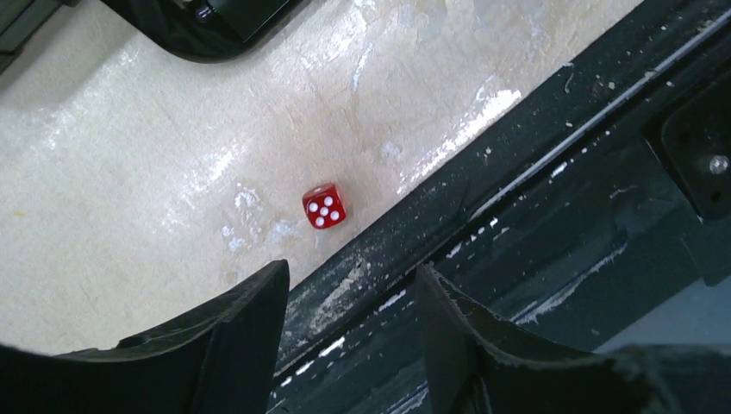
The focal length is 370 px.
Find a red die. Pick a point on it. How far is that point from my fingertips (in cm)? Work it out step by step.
Where the fingertips would meet: at (351, 270), depth ≈ 14.8 cm
Red die: at (323, 206), depth ≈ 17.5 cm
Forward = object depth − fingertip depth = 17.5 − 14.8 = 2.7 cm
Right of the fingertips ≈ -1.5 cm
Down from the fingertips ≈ -2.5 cm
Distance = √(forward² + right² + down²) = √(2.7² + (-1.5)² + (-2.5)²) = 4.0 cm
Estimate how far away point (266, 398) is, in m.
0.114
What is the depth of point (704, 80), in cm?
18.6
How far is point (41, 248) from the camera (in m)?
0.187
